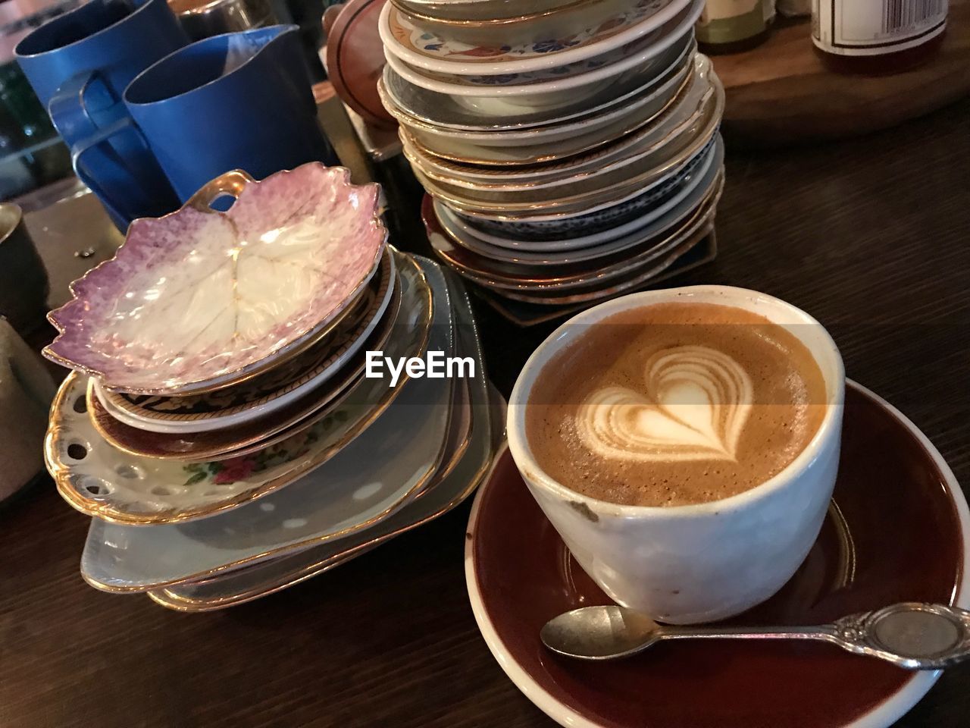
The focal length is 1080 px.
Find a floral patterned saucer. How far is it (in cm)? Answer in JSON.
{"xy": [219, 477], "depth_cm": 37.6}
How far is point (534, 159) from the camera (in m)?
0.394
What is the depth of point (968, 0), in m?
0.511
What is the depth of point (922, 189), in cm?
46.2
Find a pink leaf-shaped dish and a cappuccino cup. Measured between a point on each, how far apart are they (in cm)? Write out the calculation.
Pink leaf-shaped dish: at (224, 281), depth ≈ 42.1 cm
Cappuccino cup: at (682, 446), depth ≈ 32.9 cm
Offset in the image plane ≈ 17.2 cm
Depth offset = 42.1 - 32.9 = 9.2 cm
Straight-line distance = sqrt(offset in the image plane^2 + depth offset^2) = sqrt(17.2^2 + 9.2^2) = 19.5 cm
